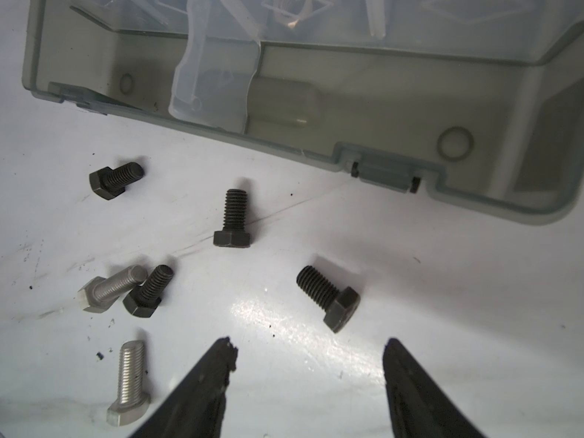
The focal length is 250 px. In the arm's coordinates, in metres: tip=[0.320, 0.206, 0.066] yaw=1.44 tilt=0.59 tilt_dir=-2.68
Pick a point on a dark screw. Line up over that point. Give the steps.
Dark screw: pixel (340, 303)
Spot straight below the gripper: (325, 317)
Gap right in the picture ~ 0.007 m
Gap up in the picture ~ 0.007 m
Picture right, in the arm's axes = (cos(yaw), sin(yaw)) = (cos(1.44), sin(1.44)) = (0.130, 0.991)
Picture up, in the arm's axes = (-sin(yaw), cos(yaw)) = (-0.991, 0.130)
Move = gap right * picture right + gap up * picture up = 0.007 * (0.130, 0.991) + 0.007 * (-0.991, 0.130) = (-0.006, 0.008) m
Target = tip + move = (0.320, 0.206) + (-0.006, 0.008) = (0.314, 0.214) m
Length of the move = sqrt((-0.006)**2 + 0.008**2) = 0.010 m
Lined up before moving (within 0.02 m)? 0.010 < 0.02, so yes
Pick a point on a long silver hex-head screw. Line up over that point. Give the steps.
Long silver hex-head screw: pixel (129, 407)
Spot straight below the gripper: (325, 317)
Gap right in the picture ~ -0.153 m
Gap up in the picture ~ -0.085 m
Picture right, in the arm's axes = (cos(yaw), sin(yaw)) = (cos(1.44), sin(1.44)) = (0.130, 0.991)
Picture up, in the arm's axes = (-sin(yaw), cos(yaw)) = (-0.991, 0.130)
Move = gap right * picture right + gap up * picture up = -0.153 * (0.130, 0.991) + (-0.085) * (-0.991, 0.130) = (0.064, -0.163) m
Target = tip + move = (0.320, 0.206) + (0.064, -0.163) = (0.384, 0.043) m
Length of the move = sqrt(0.064**2 + (-0.163)**2) = 0.175 m
Lined up before moving (within 0.02 m)? 0.175 >= 0.02, so no
